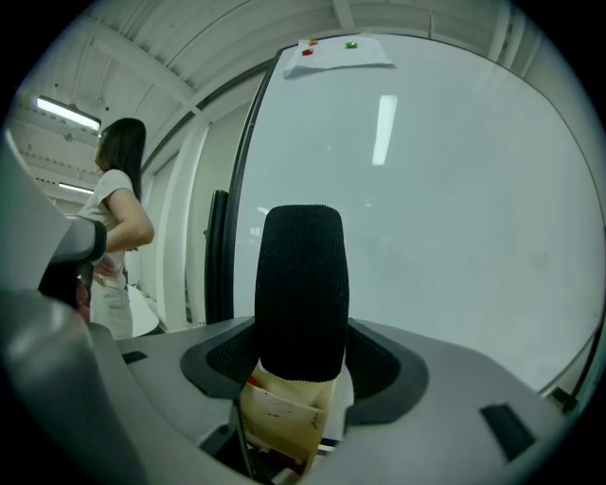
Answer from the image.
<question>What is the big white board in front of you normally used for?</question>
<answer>It is normally used for writing and drawing with dry-erase markers that can be wiped off.</answer>
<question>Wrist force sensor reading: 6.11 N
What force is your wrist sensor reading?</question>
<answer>6.11 N</answer>
<question>I want to know how far the point at (332, 312) is from the camera.</question>
<answer>3.6 inches.</answer>
<question>How far is the oblong felt eraser located at (301, 289) from the point at (332, 312)?</question>
<answer>Somewhere around 1.0 inches.</answer>
<question>So how far away from us is the oblong felt eraser located at (301, 289) in this picture?</question>
<answer>Roughly 3.7 inches.</answer>
<question>Camera-to-point at (378, 203) range?</question>
<answer>It's 4.4 inches away.</answer>
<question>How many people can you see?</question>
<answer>Just one.</answer>
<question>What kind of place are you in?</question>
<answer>I'm in an indoor room with a white ceiling and strip lighting, like an office or workspace.</answer>
